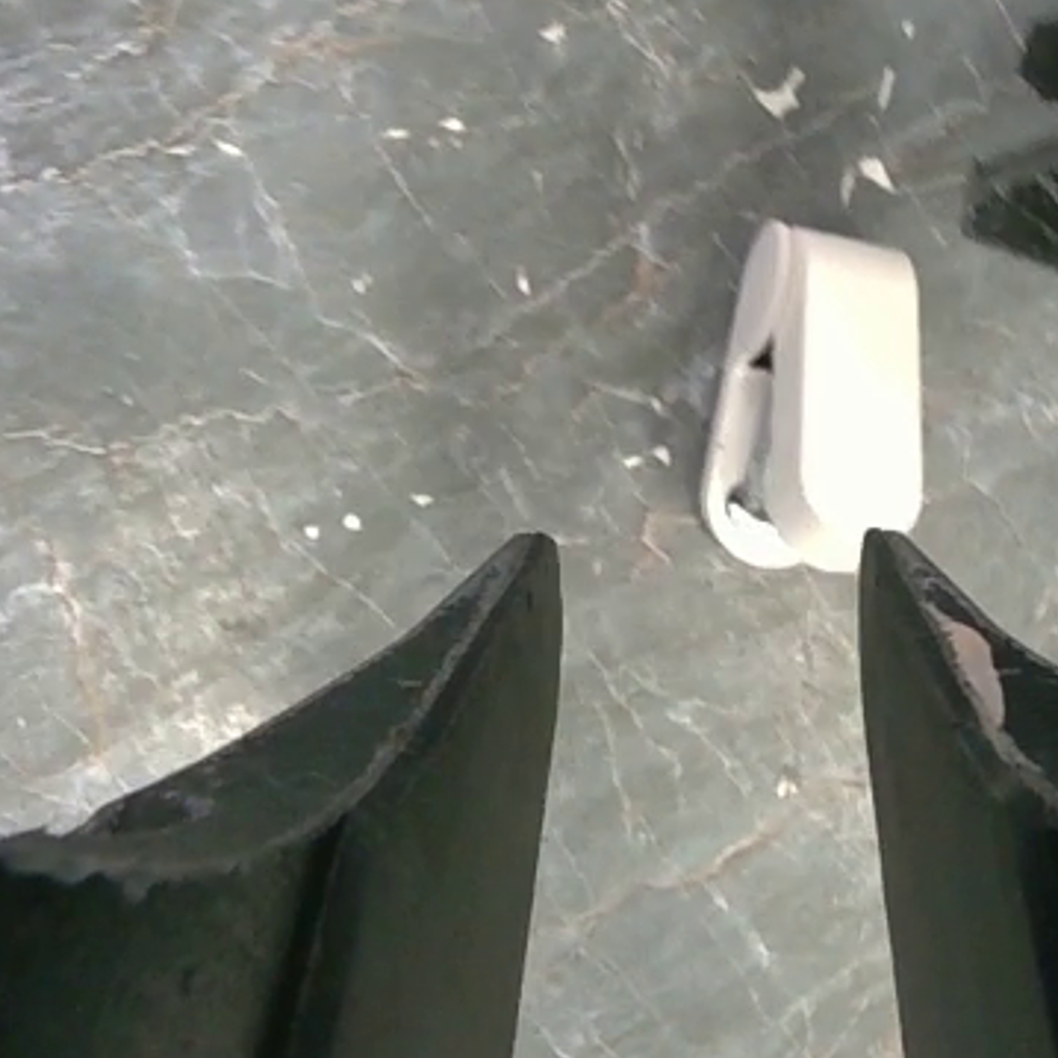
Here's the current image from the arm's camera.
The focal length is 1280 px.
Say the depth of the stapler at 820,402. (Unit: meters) 0.222 meters
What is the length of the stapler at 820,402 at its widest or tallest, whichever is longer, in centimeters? 6.1 centimeters
